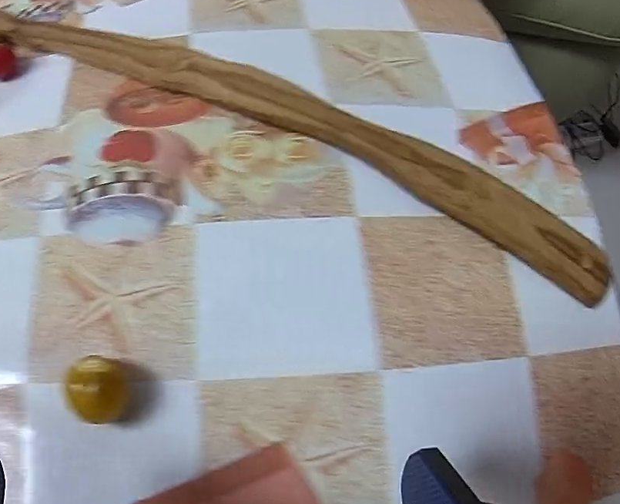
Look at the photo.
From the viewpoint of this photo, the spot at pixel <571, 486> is 0.15 m away.
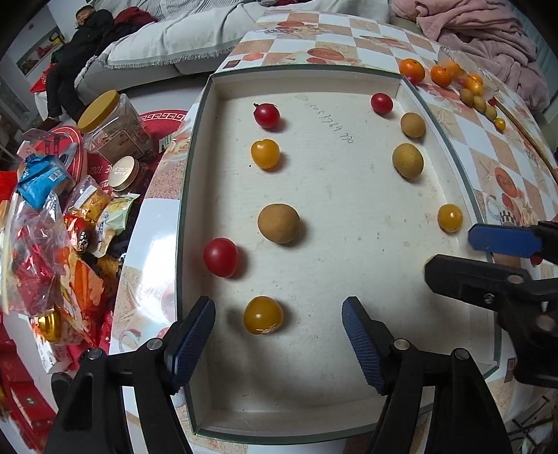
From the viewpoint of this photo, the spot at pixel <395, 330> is 0.12 m away.
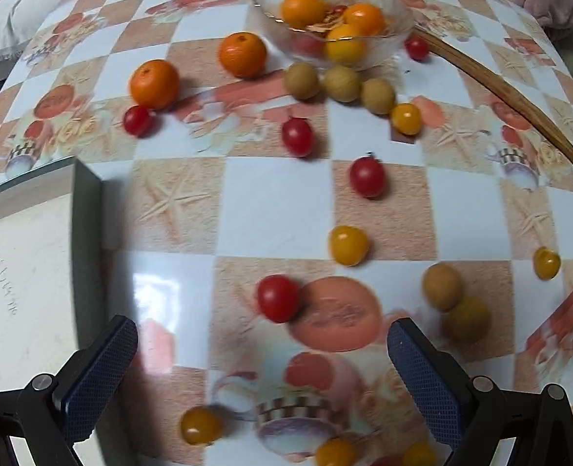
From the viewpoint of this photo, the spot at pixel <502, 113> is 0.21 m away.
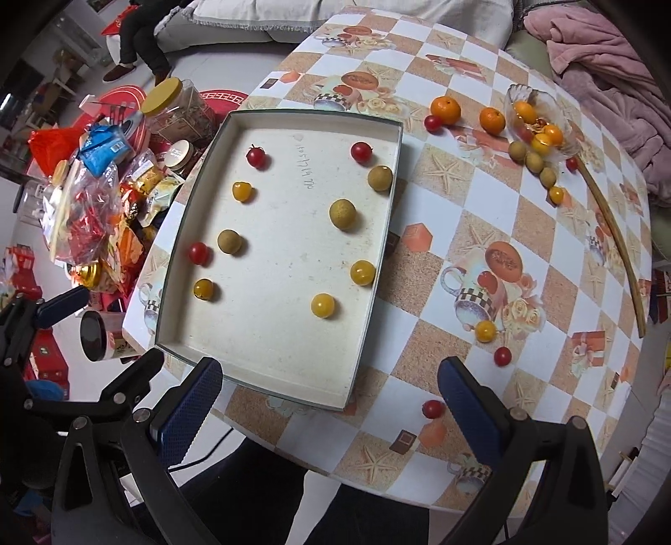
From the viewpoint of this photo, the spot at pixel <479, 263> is 0.23 m away.
